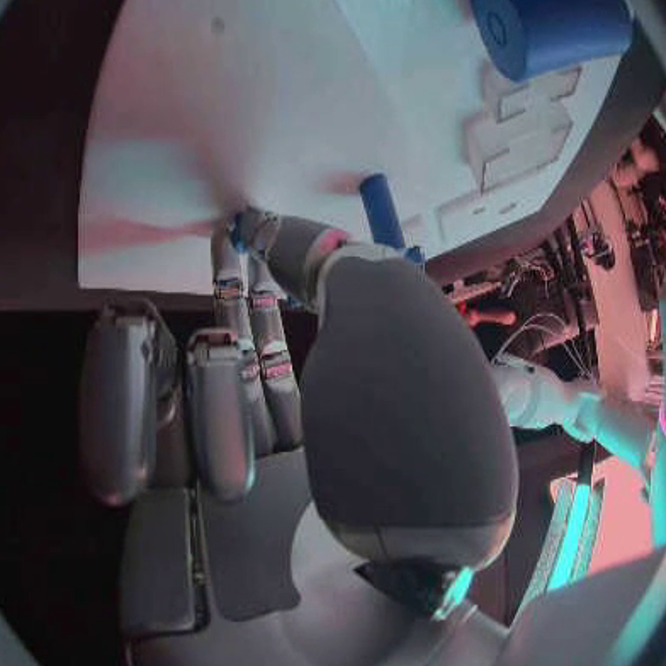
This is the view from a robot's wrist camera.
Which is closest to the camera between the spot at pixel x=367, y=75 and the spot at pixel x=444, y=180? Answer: The spot at pixel x=367, y=75
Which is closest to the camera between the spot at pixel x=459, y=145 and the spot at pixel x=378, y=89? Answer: The spot at pixel x=378, y=89
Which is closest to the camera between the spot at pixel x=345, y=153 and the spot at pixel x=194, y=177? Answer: The spot at pixel x=194, y=177
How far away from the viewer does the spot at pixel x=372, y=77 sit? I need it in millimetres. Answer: About 69 mm
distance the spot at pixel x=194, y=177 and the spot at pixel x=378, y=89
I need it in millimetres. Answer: About 89 mm
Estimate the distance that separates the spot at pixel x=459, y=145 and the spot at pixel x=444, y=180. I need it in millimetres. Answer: About 33 mm
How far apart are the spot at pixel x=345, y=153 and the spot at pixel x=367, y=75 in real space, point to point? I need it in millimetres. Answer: About 39 mm
